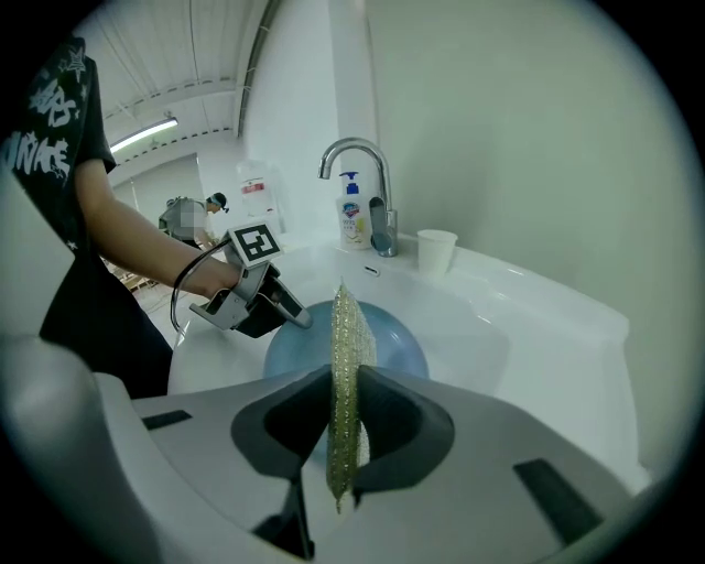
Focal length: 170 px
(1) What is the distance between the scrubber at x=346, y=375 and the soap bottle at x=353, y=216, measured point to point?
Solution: 37.8 cm
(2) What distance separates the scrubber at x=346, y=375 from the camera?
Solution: 9.4 cm
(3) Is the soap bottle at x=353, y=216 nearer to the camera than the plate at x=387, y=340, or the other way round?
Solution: The plate
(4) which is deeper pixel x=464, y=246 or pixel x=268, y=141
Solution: Pixel x=268, y=141
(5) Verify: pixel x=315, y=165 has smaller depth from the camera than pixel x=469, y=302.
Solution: No
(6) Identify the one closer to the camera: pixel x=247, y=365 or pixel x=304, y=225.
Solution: Pixel x=247, y=365
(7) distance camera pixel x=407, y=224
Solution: 56.0 cm
